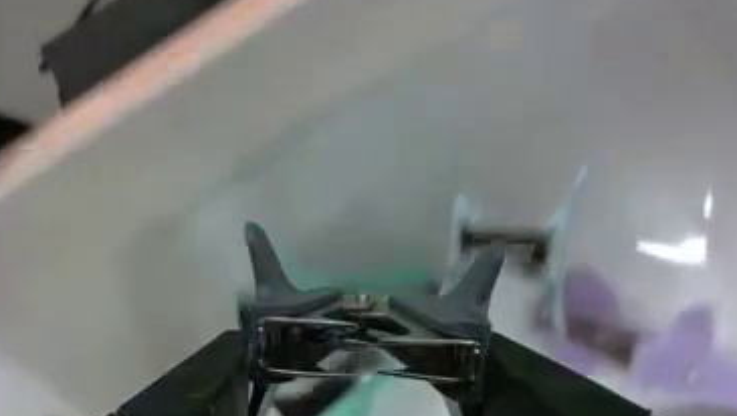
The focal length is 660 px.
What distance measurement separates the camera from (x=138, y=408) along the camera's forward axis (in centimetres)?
7.3

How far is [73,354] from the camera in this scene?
0.458 feet

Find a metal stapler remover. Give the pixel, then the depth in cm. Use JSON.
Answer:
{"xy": [356, 330], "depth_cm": 9.6}

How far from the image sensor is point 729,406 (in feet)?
0.583

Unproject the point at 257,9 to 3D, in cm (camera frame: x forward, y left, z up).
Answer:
(11.1, 1.9, 3.3)

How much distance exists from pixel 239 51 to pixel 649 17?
12.4cm

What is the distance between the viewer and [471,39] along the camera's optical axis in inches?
7.28

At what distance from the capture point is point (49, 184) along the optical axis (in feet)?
0.375

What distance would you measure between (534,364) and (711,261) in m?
0.115

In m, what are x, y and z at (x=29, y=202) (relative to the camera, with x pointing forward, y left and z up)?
(0.114, 0.062, 0.001)

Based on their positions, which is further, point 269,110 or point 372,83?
point 372,83

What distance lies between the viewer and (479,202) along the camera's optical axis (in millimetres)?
186

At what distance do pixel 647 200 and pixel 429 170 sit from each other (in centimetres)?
5.9

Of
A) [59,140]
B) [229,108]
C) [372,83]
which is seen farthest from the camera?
[372,83]

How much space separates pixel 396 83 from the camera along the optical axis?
183mm

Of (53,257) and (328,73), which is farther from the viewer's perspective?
(328,73)

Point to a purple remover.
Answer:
(661, 354)

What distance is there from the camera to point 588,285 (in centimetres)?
18.5

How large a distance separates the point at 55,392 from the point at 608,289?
0.144 metres
